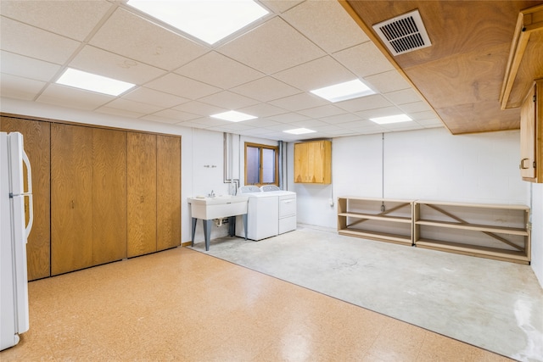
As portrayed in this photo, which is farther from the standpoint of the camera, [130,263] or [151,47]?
[130,263]

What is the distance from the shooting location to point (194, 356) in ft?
6.51

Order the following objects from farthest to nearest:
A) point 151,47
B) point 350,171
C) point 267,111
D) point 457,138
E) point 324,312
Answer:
point 350,171 → point 457,138 → point 267,111 → point 324,312 → point 151,47

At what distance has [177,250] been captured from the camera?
4809 mm

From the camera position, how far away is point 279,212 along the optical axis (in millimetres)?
6008

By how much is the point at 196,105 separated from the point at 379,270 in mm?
3537

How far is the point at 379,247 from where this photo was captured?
504 centimetres

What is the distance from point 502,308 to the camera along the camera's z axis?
2.69 meters

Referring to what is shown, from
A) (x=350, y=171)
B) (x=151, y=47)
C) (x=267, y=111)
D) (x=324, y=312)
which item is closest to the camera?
(x=151, y=47)

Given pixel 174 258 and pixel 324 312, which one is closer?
pixel 324 312

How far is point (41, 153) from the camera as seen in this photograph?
3426mm

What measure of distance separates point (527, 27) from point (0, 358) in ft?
12.9

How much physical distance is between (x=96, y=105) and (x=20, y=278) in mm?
2333

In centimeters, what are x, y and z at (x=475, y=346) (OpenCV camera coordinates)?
(166, 135, 209)

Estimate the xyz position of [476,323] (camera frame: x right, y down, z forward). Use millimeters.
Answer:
(1923, 1338, 2412)

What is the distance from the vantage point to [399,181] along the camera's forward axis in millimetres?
5691

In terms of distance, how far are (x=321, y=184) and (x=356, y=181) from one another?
95 cm

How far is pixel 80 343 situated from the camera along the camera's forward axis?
84.4 inches

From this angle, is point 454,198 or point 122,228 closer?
point 122,228

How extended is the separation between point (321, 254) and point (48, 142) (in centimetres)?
444

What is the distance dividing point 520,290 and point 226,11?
4.32 meters

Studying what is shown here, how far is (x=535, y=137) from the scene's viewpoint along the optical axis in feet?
5.80

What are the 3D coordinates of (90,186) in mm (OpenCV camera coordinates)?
(-2729, 89, 3871)
